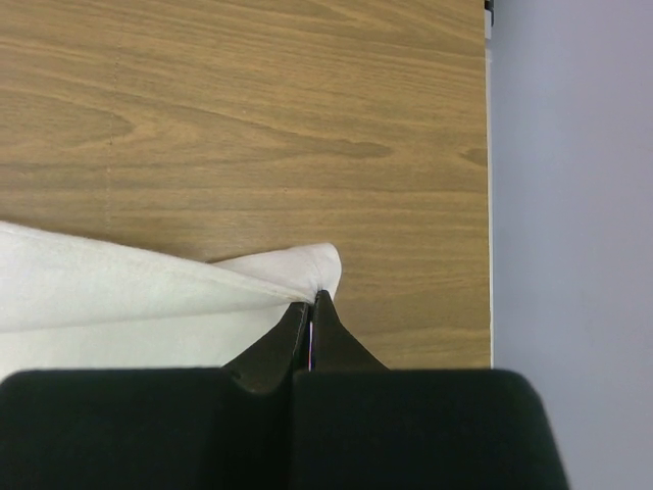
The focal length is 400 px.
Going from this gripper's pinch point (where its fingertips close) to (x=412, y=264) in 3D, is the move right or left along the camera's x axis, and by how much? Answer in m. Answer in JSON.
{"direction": "right", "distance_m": 0.055}

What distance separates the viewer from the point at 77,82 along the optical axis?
0.572 ft

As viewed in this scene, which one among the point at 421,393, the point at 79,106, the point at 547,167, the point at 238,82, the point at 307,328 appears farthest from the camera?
the point at 547,167

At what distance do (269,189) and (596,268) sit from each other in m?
0.197

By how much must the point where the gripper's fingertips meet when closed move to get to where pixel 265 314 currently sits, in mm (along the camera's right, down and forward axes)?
(-26, 14, 52)

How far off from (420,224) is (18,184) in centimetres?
19.7

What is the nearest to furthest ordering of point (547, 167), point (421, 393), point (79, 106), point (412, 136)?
1. point (421, 393)
2. point (79, 106)
3. point (412, 136)
4. point (547, 167)

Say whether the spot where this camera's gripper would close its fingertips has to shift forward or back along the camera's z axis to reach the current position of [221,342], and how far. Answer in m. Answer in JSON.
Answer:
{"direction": "forward", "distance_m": 0.044}

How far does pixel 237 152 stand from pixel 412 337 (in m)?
0.140

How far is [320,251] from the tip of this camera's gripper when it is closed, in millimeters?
63

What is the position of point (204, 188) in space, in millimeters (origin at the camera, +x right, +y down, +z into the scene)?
(-60, -28, 192)

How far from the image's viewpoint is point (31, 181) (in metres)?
0.166

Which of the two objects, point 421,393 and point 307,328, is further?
point 307,328

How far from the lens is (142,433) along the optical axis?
0.031m

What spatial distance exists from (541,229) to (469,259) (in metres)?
0.061

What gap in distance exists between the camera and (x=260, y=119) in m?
0.205

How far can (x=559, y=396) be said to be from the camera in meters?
0.253

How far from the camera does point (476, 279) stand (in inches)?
9.84

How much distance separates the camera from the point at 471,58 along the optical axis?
0.259 meters

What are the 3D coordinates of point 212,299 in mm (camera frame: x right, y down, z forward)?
(-55, 25, 188)

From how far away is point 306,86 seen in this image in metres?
0.215

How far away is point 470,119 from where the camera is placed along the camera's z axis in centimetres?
25.6

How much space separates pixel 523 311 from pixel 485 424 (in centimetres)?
27.2

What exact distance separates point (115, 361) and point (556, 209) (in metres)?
0.268

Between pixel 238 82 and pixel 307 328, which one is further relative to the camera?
pixel 238 82

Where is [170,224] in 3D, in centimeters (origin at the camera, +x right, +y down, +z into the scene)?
(-7.4, -1.1, 18.6)

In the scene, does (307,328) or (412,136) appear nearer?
(307,328)
